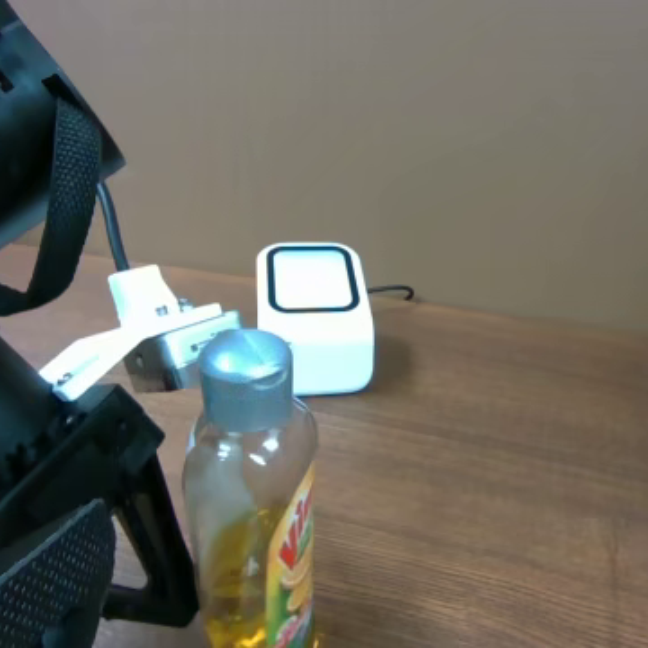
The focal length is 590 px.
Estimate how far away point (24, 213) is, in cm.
18.4
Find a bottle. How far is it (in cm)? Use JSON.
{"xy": [247, 477], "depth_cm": 19.5}
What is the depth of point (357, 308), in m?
0.467
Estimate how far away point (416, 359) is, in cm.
52.9
